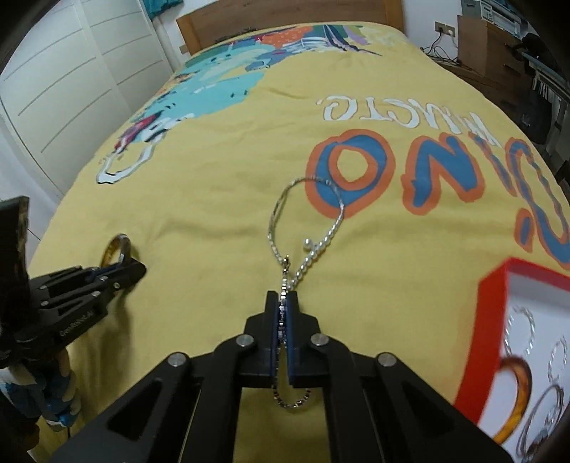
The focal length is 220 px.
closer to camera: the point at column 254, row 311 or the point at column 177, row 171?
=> The point at column 254, row 311
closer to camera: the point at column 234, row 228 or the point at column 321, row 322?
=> The point at column 321, row 322
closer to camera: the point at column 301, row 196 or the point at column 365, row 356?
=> The point at column 365, row 356
